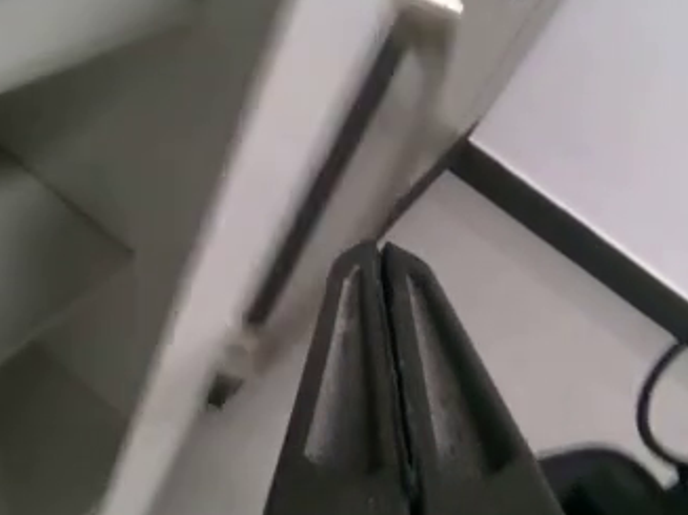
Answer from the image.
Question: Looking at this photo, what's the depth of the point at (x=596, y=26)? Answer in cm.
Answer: 104.9

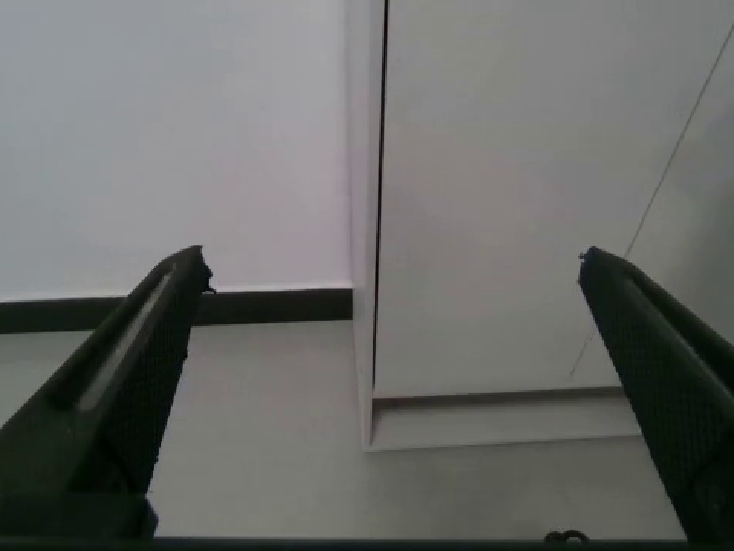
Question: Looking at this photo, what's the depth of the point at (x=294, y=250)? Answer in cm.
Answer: 70.2

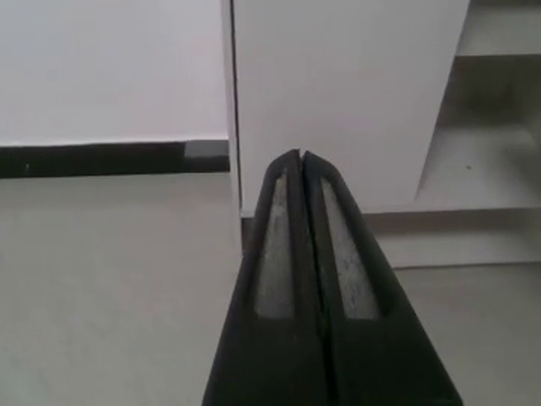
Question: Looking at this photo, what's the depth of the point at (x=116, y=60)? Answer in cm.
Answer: 71.8

